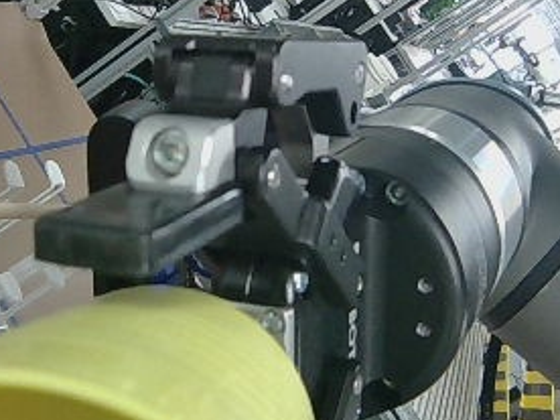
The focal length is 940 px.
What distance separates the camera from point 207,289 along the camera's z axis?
21.9 cm

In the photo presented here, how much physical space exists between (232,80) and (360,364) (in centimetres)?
10.9

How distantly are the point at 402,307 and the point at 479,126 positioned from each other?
0.334ft

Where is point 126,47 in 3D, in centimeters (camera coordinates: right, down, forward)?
(-34.5, -36.6, 208.8)

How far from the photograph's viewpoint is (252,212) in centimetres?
18.5

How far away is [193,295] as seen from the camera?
178 millimetres

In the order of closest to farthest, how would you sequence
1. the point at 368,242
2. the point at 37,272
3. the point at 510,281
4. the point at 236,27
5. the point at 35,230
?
the point at 35,230
the point at 236,27
the point at 368,242
the point at 510,281
the point at 37,272

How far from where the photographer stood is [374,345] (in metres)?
0.262

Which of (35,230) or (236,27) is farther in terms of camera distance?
(236,27)

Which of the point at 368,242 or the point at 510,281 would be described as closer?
the point at 368,242

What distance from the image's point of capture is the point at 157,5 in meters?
2.233

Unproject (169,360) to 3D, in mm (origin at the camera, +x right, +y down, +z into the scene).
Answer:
(-16, 21, 136)

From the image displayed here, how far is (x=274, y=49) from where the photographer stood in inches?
6.99

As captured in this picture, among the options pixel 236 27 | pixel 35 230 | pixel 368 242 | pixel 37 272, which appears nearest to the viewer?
pixel 35 230

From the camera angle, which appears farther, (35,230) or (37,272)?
(37,272)

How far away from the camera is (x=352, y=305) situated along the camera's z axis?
0.754 ft

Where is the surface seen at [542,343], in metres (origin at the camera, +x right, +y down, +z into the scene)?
(0.100, 0.051, 0.368)

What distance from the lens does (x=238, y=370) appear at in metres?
0.146

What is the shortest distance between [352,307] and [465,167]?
0.247 feet

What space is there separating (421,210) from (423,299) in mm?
24

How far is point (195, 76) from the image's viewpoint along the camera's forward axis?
0.581 feet

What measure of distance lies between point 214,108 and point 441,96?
0.203 meters
